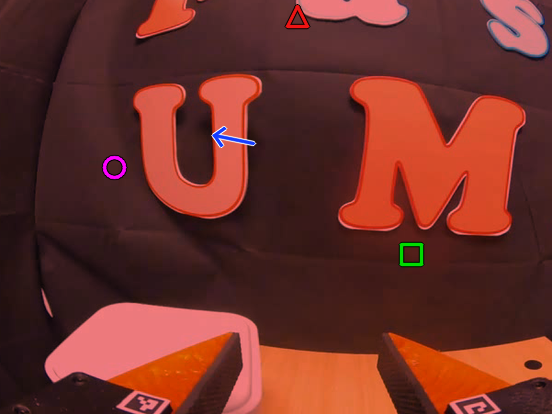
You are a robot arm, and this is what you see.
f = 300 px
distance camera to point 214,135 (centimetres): 59
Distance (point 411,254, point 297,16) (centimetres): 63
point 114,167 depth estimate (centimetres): 66
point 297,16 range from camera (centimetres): 51
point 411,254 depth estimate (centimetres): 55
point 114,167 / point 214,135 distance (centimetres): 29
